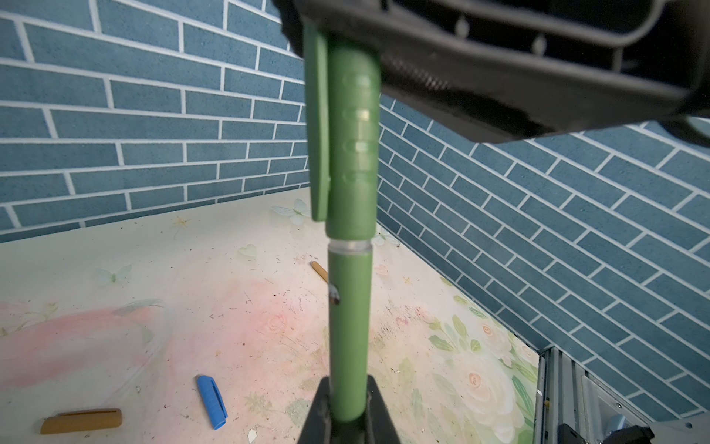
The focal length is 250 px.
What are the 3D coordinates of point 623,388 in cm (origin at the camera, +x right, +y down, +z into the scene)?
(62.0, 30.0, 55.0)

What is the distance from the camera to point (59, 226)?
382 millimetres

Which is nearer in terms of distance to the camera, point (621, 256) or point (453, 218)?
point (621, 256)

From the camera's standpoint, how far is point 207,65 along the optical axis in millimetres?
395

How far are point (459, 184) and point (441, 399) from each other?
1.533 feet

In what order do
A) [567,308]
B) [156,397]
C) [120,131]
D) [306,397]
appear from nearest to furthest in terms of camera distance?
1. [156,397]
2. [306,397]
3. [120,131]
4. [567,308]

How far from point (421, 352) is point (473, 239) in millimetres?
346

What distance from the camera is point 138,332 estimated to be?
12.62 inches

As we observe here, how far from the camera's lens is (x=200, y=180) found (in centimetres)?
50.1

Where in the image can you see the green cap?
(351, 154)

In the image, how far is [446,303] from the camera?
583mm

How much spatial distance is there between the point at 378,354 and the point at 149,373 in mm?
317

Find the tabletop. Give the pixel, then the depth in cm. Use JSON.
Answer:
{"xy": [191, 289], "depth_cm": 38.8}

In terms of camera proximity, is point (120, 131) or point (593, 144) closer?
point (120, 131)

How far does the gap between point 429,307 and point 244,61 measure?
0.574 meters

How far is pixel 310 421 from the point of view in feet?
0.235

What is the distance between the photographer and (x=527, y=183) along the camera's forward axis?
554 mm

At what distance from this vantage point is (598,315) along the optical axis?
541 mm

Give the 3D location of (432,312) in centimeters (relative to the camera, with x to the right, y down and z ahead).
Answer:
(19.0, 14.2, 54.6)
